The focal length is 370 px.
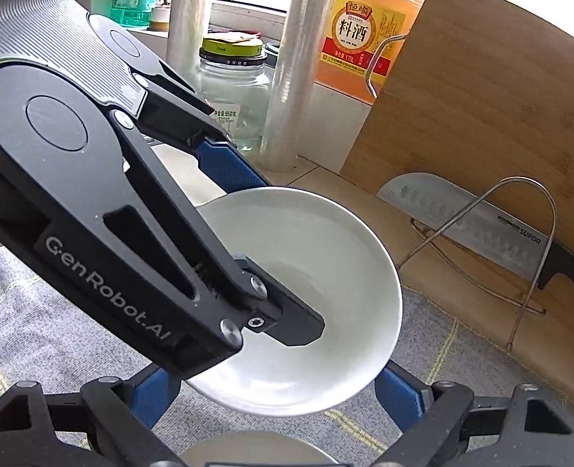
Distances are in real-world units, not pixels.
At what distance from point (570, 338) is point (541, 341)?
63mm

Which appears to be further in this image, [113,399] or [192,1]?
[192,1]

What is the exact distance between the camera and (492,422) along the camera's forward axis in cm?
7.7

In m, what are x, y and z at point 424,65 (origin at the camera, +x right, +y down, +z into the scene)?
(0.132, -0.165, 0.324)

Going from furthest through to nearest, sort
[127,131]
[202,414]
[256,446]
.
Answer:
[202,414] > [256,446] > [127,131]

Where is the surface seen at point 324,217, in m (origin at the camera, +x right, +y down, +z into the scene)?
(0.016, -0.007, 0.164)

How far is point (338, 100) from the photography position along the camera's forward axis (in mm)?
445

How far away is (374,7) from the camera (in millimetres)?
369

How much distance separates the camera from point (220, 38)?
1.263 ft

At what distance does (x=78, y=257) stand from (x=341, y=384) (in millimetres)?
99

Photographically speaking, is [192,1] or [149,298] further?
[192,1]

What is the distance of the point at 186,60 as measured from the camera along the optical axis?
0.452 m

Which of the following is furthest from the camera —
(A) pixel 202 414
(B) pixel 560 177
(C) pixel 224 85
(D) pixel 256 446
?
(C) pixel 224 85

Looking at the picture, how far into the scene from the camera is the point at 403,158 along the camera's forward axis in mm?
344

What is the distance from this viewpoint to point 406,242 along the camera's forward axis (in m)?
0.408

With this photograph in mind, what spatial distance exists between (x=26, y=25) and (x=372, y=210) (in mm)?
410

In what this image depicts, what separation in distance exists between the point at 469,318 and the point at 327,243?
9.69 inches

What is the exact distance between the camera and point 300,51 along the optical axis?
0.378 metres

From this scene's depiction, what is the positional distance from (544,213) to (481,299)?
4.73 inches

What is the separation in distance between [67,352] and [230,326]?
0.208 meters

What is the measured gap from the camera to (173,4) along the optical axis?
1.364 feet

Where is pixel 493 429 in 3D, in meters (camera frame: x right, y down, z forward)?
(0.054, 0.049, 0.077)

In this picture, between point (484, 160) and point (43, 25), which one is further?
point (484, 160)
